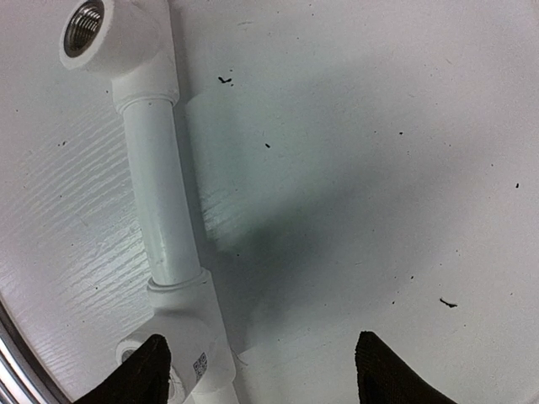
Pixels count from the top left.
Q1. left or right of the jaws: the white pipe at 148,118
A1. From what I can see, left.

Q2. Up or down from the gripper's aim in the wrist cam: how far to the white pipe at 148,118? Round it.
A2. 7 cm up.

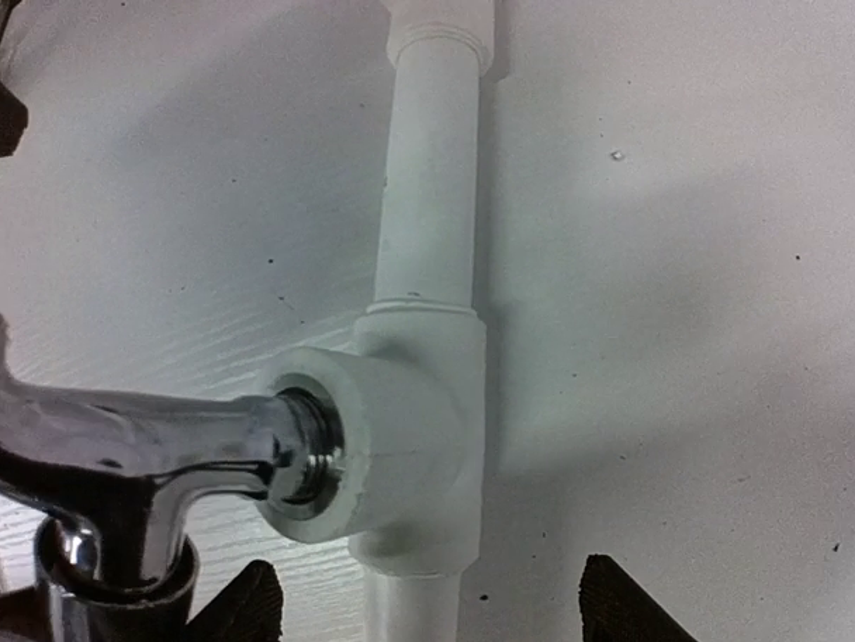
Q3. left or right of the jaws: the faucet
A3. From what I can see, left.

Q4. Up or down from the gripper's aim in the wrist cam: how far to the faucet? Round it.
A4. 5 cm up.

